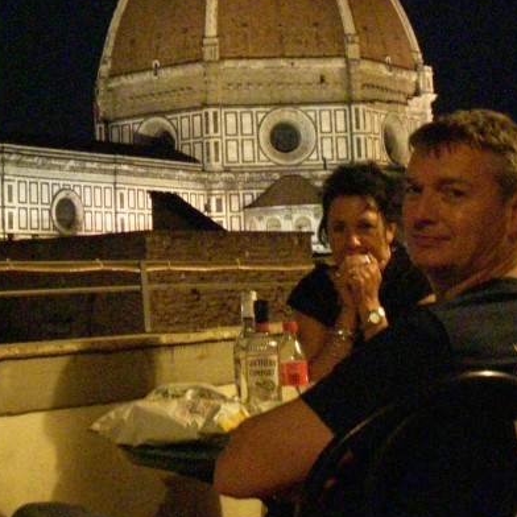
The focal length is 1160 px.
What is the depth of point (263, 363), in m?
2.415
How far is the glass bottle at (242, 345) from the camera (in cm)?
253.7
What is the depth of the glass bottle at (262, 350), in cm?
244.8
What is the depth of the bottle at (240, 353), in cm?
253.7
